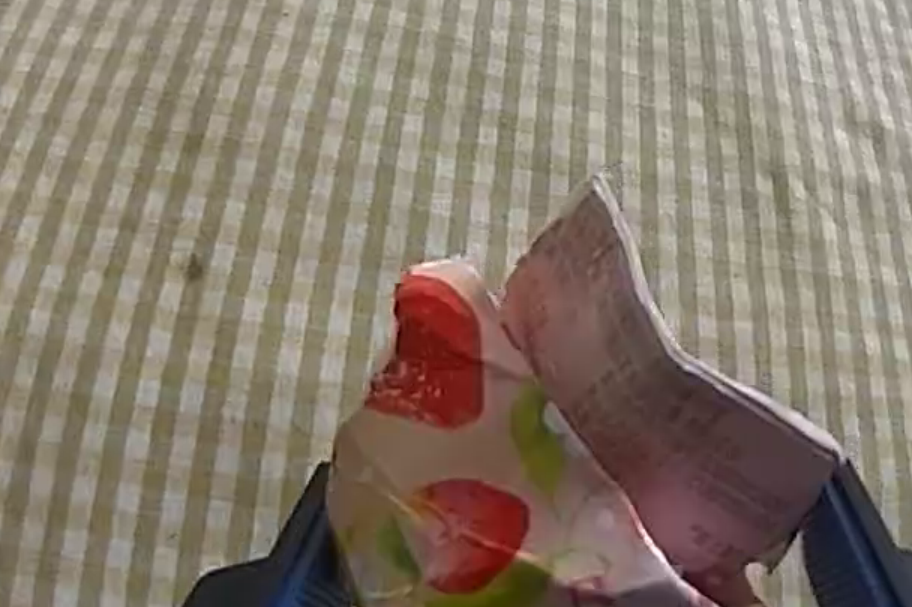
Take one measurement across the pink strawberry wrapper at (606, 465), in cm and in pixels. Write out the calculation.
True size ≈ 5.3 cm
Edges: (374, 373), (789, 539)
Apparent size = √((789 − 374)² + (539 − 373)²) = 447 px
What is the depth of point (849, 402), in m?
0.24
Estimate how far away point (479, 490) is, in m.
0.10
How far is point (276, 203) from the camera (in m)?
0.22
